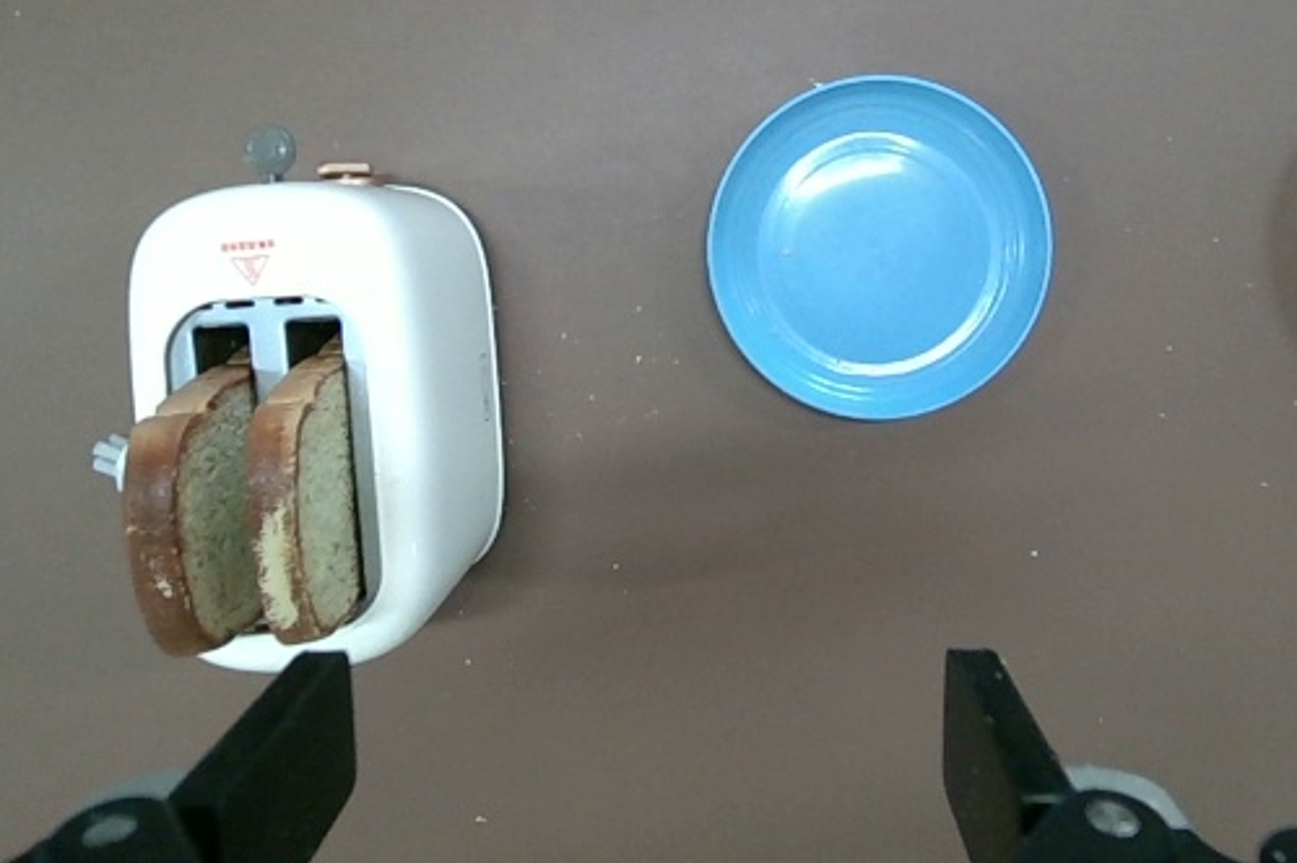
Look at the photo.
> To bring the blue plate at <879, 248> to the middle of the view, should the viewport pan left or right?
right
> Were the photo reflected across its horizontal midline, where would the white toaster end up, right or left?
left
